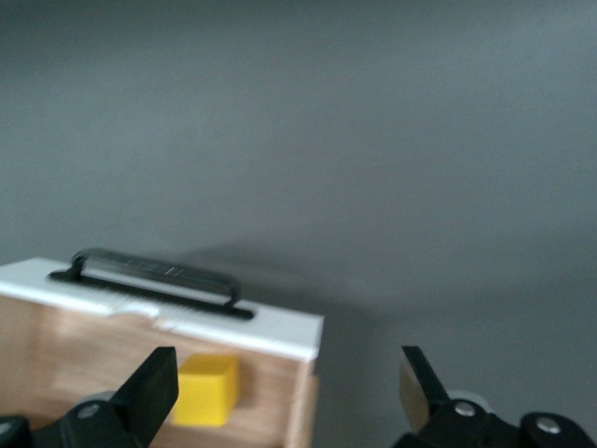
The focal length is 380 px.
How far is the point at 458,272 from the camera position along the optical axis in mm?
478

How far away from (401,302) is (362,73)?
29.1 centimetres

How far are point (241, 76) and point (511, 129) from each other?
1.096 ft

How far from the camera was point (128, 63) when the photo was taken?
48.3 centimetres

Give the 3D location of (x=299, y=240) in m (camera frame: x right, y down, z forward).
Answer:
(0.002, 0.021, 0.493)

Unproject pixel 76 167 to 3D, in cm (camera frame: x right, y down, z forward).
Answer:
(-29.7, -7.5, 51.0)

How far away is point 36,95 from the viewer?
50.2 cm

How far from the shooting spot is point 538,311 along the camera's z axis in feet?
1.559

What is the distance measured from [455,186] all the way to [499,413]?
0.312 m

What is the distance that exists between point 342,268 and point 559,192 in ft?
0.922

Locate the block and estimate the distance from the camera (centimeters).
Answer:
[208, 389], 34.5 centimeters

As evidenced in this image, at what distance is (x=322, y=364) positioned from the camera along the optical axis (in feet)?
1.687

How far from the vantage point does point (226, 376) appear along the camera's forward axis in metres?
0.354

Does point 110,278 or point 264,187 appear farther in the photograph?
point 264,187

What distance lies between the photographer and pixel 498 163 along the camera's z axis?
0.455m

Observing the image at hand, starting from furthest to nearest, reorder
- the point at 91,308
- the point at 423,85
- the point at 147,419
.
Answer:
the point at 423,85 > the point at 91,308 > the point at 147,419

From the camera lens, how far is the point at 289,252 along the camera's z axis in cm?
49.7

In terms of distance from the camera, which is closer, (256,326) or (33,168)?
(256,326)
